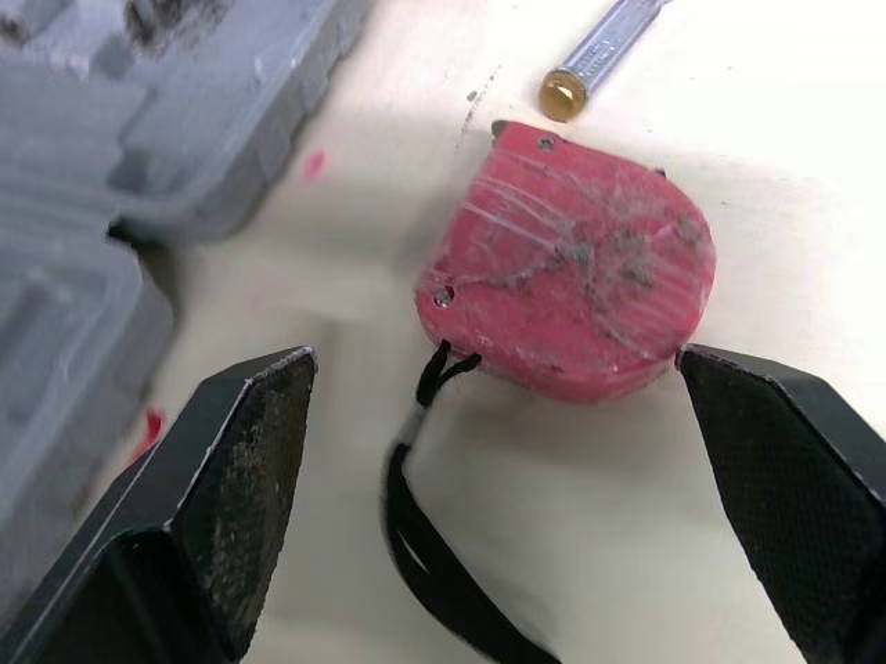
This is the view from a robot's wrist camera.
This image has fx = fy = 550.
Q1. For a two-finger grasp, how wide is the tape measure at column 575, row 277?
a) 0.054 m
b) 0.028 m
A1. a

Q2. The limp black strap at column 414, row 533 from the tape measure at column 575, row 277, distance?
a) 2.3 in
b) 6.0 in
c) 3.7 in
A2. a

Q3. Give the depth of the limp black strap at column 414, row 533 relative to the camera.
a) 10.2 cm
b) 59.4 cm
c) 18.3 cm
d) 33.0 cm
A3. a

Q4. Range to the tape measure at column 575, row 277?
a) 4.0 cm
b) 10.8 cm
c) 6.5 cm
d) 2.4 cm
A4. b

